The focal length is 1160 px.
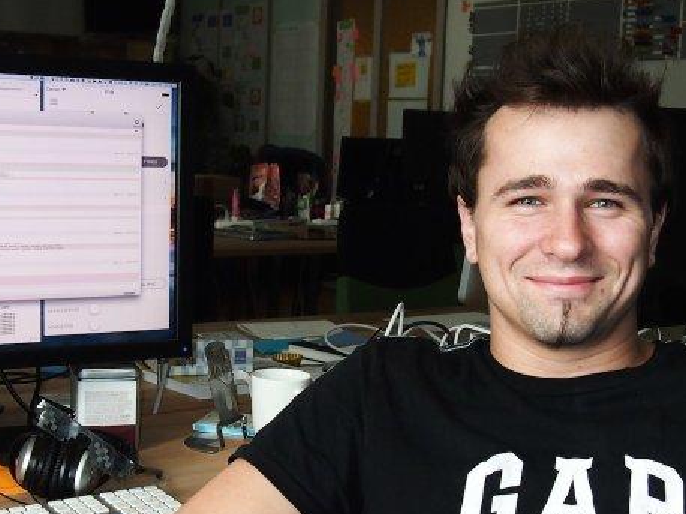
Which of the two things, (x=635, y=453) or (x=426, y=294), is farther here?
(x=426, y=294)

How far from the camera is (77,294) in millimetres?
1513

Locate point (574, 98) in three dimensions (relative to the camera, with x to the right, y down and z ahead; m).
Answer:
(0.24, -0.16, 1.20)

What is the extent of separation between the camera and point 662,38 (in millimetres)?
5501

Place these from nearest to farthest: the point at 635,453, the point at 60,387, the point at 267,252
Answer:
the point at 635,453 → the point at 60,387 → the point at 267,252

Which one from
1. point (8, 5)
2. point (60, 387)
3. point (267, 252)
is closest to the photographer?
point (60, 387)

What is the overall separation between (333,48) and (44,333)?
6354 millimetres

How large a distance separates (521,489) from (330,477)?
18 centimetres

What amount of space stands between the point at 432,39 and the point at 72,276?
18.3ft

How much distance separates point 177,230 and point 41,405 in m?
0.30

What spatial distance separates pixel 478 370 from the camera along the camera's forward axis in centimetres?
120

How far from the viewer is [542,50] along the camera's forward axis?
1229 millimetres

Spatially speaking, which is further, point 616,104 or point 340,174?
point 340,174

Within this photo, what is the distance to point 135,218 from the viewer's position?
5.05 ft

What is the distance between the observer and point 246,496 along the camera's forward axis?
1.10 metres

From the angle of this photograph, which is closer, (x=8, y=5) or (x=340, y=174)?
(x=340, y=174)

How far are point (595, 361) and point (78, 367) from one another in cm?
74

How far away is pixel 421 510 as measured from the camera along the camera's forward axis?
1.09 metres

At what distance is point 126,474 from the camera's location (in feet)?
4.67

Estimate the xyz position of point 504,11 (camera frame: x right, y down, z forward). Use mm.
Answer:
(855, -1302, 6306)

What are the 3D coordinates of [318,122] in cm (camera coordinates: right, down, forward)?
(-17, -89, 780)

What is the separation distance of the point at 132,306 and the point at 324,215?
4.43 m

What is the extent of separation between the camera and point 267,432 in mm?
1148
